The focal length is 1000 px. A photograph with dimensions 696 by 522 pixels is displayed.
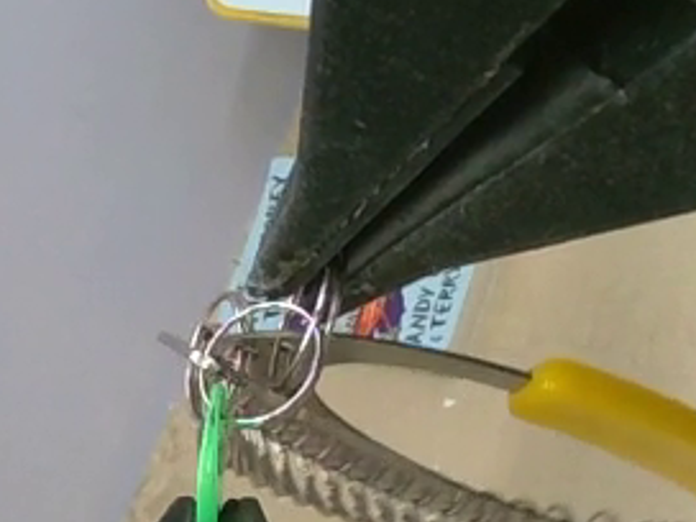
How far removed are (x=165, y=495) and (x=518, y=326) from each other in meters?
0.274

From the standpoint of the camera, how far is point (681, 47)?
0.288 ft

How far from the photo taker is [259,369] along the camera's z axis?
0.148 metres

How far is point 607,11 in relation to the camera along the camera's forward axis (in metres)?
0.097

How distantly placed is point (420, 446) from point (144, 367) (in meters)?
0.233

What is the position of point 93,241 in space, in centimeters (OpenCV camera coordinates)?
(-17.0, -1.2, 65.7)

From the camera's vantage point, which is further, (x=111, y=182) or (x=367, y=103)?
(x=111, y=182)

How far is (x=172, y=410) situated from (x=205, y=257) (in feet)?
0.374

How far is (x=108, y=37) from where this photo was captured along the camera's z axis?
0.662 meters

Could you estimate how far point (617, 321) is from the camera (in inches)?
20.03

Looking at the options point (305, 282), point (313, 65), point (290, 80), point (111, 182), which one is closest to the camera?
point (313, 65)

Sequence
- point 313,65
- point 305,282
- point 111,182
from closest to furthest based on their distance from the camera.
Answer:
point 313,65
point 305,282
point 111,182

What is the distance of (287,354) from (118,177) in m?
0.546

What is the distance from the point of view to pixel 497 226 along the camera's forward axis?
0.380 ft

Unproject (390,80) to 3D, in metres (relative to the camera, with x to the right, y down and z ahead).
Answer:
(0.004, -0.017, 0.099)

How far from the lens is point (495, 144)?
0.108m

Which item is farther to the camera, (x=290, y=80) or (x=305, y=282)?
(x=290, y=80)

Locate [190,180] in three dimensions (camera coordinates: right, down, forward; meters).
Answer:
(-0.113, -0.057, 0.714)

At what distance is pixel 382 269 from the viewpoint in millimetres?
131

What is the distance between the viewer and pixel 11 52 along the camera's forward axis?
0.614 metres

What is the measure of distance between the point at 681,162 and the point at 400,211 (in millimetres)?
35

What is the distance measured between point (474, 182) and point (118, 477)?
2.002 ft
